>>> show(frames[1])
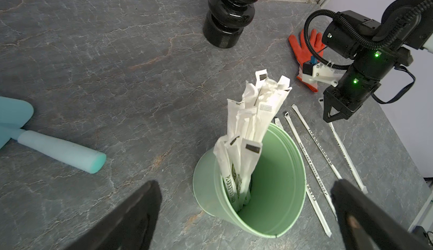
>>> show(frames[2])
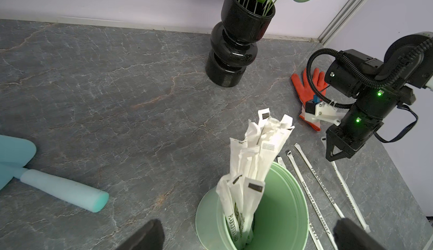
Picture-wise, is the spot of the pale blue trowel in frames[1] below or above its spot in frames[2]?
above
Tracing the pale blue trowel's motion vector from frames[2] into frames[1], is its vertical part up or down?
up
